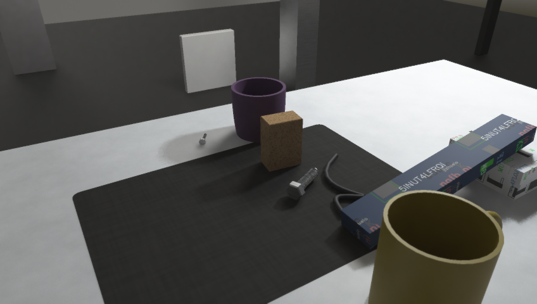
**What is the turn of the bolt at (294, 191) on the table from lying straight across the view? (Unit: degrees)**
57°

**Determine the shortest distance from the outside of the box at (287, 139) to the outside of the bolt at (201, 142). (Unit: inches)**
3.5in

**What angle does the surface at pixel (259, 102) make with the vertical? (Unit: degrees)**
0°

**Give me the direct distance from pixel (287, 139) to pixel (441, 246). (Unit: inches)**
8.7in

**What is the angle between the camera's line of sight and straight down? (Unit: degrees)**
60°

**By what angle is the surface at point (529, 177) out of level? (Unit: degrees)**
90°

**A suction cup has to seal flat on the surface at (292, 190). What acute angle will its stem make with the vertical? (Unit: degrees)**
90°

